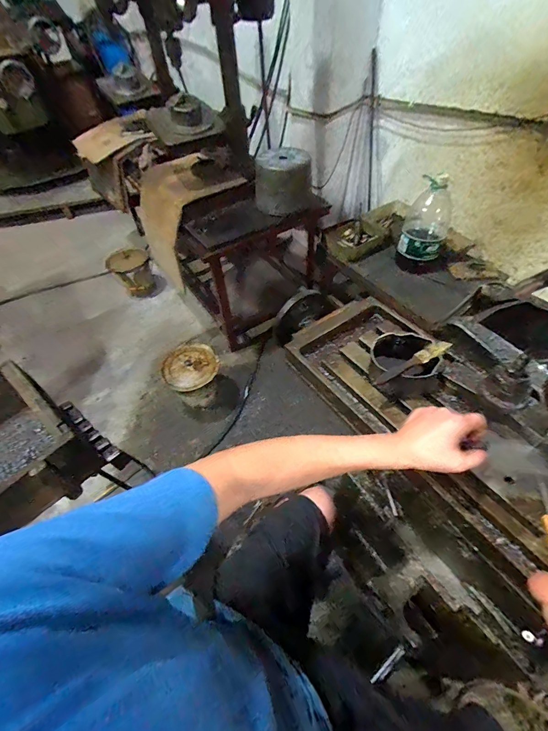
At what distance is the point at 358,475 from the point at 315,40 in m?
1.904

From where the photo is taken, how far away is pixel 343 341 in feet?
2.309

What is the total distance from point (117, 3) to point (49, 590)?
8.597 ft

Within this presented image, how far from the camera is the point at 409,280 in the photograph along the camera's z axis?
5.143 ft

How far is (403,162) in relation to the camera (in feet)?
6.032

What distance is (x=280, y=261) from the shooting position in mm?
2144

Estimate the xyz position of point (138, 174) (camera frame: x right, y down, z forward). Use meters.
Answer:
(-0.741, -1.049, 1.829)

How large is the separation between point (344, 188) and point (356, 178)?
90 mm

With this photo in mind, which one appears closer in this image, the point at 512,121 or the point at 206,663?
the point at 206,663

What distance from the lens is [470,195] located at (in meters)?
1.540

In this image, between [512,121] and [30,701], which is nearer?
[30,701]

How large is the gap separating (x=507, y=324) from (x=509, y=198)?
3.514ft

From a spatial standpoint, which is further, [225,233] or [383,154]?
[383,154]

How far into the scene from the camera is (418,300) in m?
1.577

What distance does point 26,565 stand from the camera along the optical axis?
0.199m

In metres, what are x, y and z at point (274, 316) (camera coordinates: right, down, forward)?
(0.004, -0.264, 1.811)

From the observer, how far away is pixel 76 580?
20.7 cm

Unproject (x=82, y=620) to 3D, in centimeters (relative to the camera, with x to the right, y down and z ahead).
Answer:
(-11.3, 15.0, 19.7)

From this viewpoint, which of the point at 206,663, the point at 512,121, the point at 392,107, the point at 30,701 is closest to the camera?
the point at 30,701

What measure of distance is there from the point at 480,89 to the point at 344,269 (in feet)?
2.827

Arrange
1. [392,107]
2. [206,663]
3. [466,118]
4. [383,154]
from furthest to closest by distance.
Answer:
1. [383,154]
2. [392,107]
3. [466,118]
4. [206,663]

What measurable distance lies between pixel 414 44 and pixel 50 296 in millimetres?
2451

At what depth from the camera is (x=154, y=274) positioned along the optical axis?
2121 millimetres
